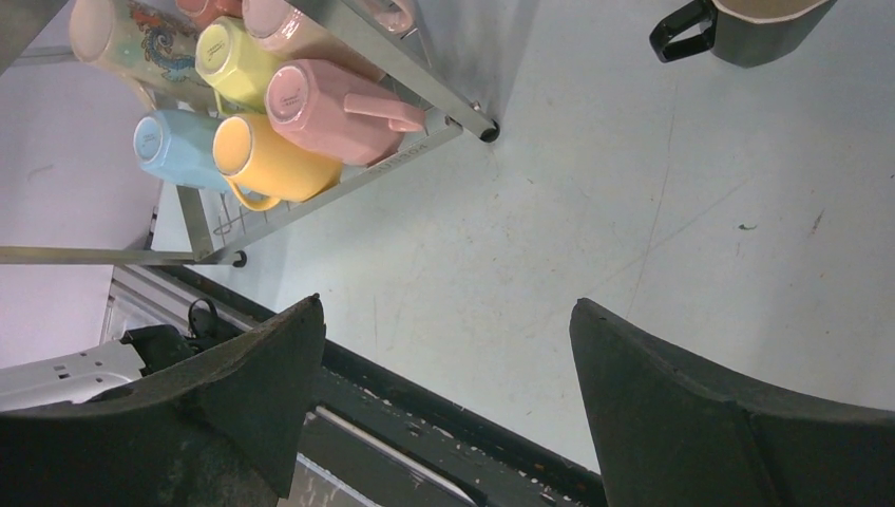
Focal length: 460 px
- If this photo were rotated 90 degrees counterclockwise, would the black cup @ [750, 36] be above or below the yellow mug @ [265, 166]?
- above
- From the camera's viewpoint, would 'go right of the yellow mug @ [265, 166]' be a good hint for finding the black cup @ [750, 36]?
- yes
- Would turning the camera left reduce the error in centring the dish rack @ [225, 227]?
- yes
